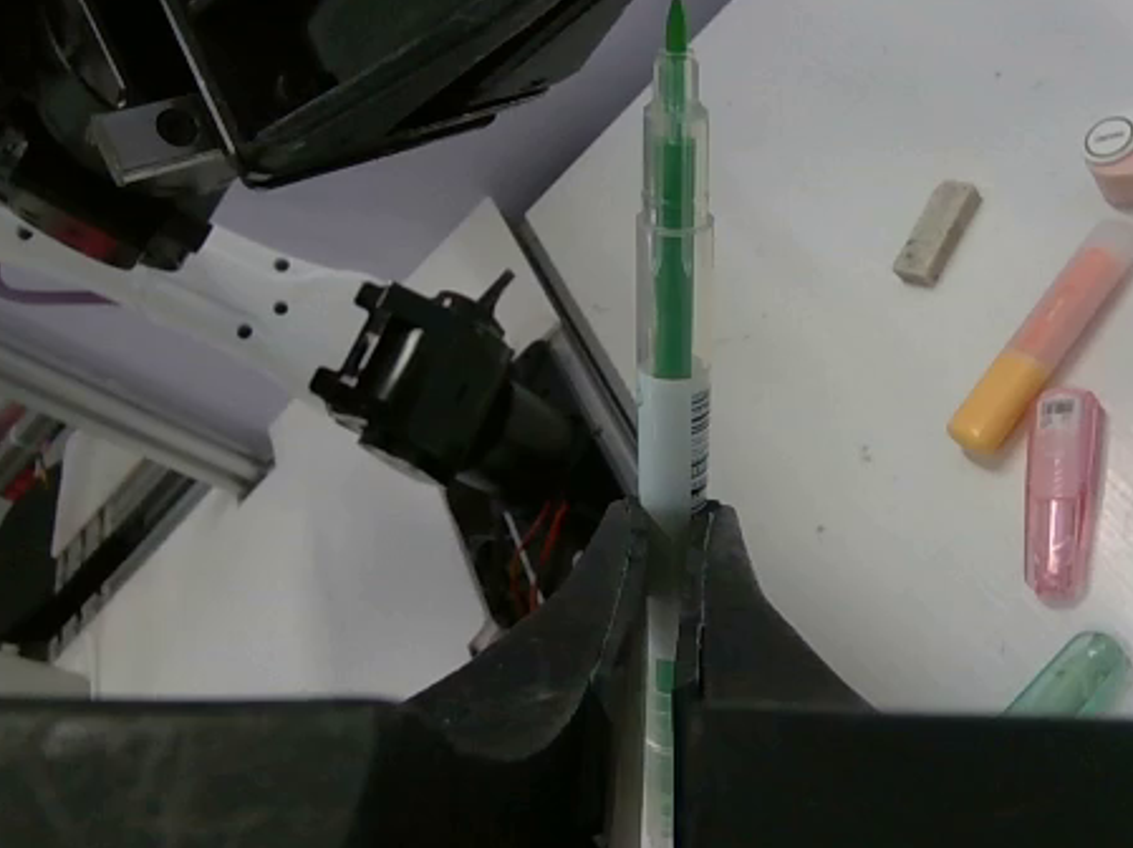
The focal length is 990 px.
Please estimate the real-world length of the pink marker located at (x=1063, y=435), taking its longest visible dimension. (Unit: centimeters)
8.4 centimeters.
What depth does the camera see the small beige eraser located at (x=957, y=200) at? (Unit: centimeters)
48.3 centimeters.
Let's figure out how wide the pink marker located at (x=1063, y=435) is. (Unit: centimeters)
2.6 centimeters.
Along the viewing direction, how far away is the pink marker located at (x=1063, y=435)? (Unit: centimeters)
38.7 centimeters.
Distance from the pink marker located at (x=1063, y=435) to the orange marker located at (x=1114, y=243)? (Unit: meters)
0.091 meters.
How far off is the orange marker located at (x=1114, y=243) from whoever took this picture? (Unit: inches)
16.4 inches.
